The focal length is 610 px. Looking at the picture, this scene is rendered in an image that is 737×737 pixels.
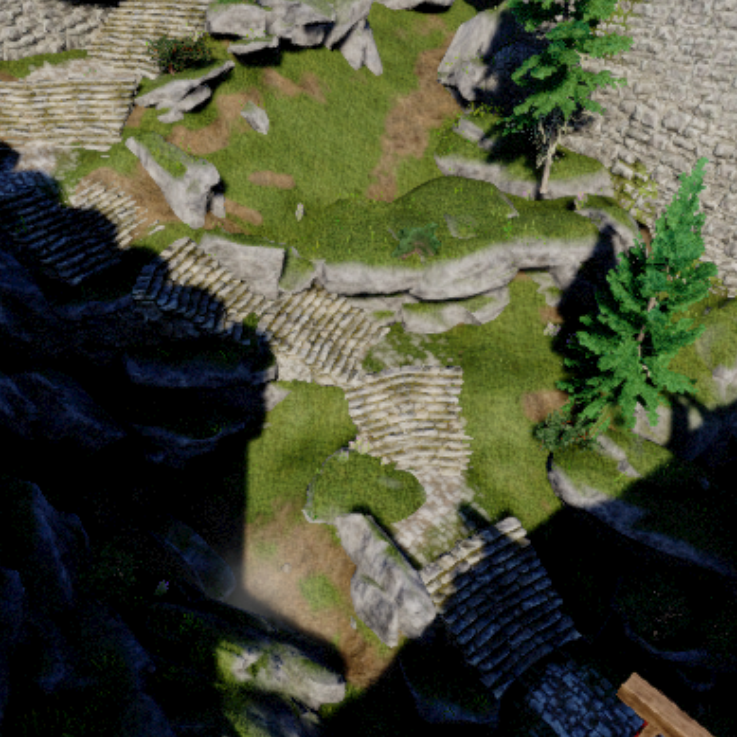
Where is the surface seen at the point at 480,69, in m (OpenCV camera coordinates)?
(4.89, -12.94, 29.23)

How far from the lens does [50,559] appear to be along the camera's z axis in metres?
14.1

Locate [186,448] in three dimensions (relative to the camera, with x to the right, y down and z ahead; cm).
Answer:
(-627, 283, 2048)

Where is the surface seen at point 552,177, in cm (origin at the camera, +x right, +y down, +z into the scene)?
(744, -754, 2633)

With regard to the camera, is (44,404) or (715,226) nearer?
(44,404)

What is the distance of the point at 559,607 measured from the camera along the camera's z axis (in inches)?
732

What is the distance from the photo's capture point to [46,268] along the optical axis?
2012cm

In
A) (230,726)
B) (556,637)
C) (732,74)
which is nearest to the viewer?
(230,726)

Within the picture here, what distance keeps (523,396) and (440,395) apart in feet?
9.47

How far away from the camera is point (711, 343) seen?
905 inches

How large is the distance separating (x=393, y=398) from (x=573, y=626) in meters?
9.49

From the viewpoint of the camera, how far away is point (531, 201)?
2650 centimetres

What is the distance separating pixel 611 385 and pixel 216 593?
1409cm

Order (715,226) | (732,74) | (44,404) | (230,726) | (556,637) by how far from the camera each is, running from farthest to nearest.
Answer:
(715,226)
(732,74)
(44,404)
(556,637)
(230,726)

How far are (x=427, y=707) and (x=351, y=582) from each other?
164 inches

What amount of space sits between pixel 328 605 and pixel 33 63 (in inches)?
950

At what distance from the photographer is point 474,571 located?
17874mm

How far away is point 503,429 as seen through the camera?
21.0 meters

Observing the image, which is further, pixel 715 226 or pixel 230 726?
pixel 715 226

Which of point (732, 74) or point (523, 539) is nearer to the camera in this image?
point (523, 539)

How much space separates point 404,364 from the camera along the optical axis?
74.9 feet

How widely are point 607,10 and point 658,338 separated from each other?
451 inches

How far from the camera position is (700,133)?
23939 millimetres
